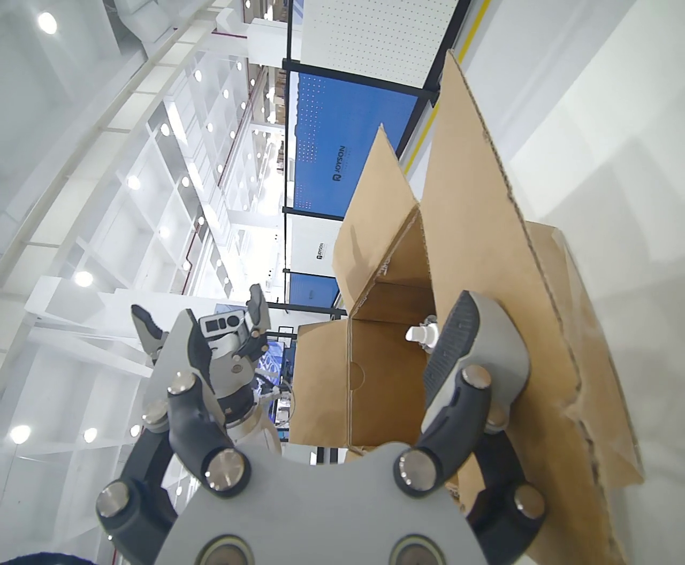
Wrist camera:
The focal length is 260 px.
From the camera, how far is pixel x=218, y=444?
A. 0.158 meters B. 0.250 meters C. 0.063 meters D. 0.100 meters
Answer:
C
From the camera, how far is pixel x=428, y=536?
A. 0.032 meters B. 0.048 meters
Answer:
B
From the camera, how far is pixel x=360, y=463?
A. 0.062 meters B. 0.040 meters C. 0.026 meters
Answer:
A
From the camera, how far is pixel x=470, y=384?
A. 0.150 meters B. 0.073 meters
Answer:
B
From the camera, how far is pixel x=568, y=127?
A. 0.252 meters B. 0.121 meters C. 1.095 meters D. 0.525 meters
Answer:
A
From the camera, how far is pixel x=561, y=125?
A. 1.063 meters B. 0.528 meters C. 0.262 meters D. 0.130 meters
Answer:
C
